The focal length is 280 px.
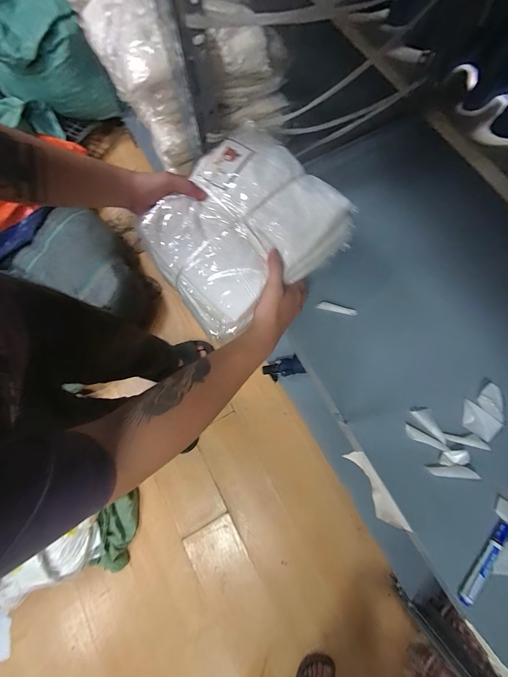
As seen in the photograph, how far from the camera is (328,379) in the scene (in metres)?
0.58

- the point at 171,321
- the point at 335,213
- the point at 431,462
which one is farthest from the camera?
the point at 171,321

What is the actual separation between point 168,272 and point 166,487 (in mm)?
985

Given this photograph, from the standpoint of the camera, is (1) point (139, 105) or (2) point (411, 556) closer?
(1) point (139, 105)

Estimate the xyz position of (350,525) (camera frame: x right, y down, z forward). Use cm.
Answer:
(36.9, 71.3, 107.2)

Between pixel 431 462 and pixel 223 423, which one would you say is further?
pixel 223 423

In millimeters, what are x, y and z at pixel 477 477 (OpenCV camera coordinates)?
(393, 245, 495)

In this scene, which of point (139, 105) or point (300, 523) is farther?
point (300, 523)

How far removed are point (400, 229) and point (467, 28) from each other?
18.42 inches

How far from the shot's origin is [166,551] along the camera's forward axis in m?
1.05

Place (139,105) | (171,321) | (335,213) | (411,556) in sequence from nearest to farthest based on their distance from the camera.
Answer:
(335,213), (139,105), (411,556), (171,321)

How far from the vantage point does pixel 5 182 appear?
14.54 inches

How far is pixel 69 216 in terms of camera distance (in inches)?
50.14

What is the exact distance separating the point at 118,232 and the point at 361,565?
70.98 inches

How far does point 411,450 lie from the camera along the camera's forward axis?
520 millimetres

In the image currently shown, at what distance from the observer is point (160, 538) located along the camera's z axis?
3.497 ft

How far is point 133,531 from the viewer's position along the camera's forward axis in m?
1.06

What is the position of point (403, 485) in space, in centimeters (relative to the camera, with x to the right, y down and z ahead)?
(26.9, 26.6, 50.7)

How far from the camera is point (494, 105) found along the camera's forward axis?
71.8cm

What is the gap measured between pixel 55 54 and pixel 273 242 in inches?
65.01

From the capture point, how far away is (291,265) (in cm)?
43.4

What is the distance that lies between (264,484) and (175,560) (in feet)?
1.36

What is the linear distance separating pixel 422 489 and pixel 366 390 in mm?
193
